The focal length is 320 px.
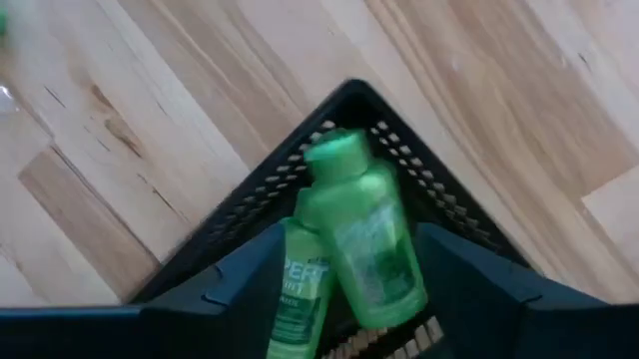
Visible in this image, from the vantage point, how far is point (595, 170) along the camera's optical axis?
6.08 inches

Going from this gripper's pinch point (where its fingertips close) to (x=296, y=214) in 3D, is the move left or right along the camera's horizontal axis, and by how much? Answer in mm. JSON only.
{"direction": "left", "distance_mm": 24}

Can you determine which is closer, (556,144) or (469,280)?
(469,280)

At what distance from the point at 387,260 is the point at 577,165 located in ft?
0.346

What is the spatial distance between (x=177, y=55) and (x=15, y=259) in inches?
7.15

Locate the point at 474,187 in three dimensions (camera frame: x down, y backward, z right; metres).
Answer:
(0.005, -0.164, 0.076)

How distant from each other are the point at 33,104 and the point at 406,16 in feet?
0.734

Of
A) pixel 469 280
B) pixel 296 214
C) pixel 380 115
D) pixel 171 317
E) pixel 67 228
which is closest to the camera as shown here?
pixel 171 317

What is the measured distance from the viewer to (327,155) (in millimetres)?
124

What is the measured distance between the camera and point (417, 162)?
130mm

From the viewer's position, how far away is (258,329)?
0.074 meters

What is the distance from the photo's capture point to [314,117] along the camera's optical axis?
0.122 meters

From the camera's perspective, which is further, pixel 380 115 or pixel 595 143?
pixel 595 143

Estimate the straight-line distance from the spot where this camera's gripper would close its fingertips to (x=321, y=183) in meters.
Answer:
0.031

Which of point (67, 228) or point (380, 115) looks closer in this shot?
point (380, 115)

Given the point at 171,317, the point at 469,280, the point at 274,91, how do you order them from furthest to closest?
the point at 274,91 > the point at 469,280 > the point at 171,317

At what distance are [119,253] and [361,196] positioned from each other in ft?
0.549

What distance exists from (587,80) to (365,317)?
152 millimetres

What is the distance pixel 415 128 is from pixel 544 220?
0.263ft

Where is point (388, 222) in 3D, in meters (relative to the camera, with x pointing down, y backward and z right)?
(0.019, -0.136, 0.027)

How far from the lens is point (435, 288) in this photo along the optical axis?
0.298 feet

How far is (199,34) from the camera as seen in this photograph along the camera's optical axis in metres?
0.173

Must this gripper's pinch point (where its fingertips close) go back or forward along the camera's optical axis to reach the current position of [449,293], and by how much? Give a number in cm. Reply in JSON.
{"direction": "back", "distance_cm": 2.6}

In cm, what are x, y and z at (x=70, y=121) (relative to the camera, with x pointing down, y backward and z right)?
(-3.5, -19.3, -15.4)

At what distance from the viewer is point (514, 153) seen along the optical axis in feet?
0.521

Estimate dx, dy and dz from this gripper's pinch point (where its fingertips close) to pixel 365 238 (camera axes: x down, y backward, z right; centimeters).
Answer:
(0.7, -2.8, 0.7)

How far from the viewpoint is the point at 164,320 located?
39mm
